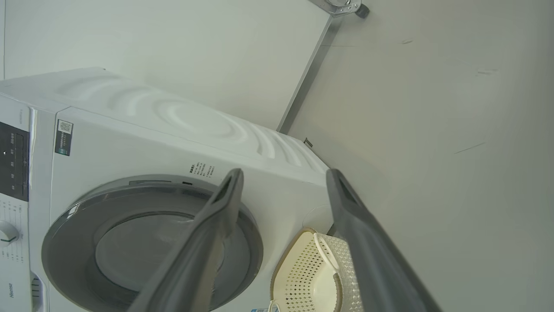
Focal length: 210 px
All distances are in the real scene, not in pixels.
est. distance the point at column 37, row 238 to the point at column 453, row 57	0.99m
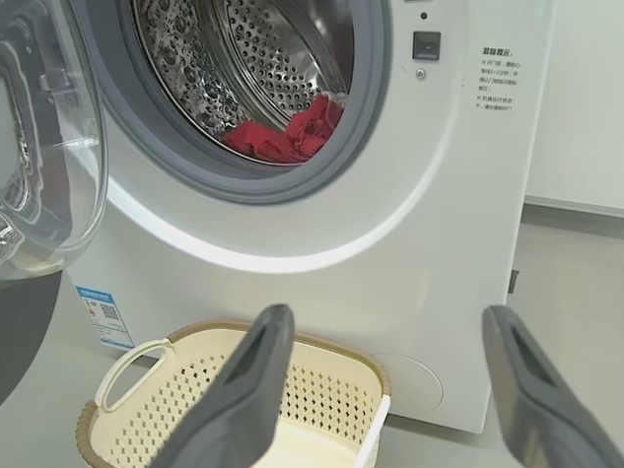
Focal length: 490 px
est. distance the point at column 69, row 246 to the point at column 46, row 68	0.13m
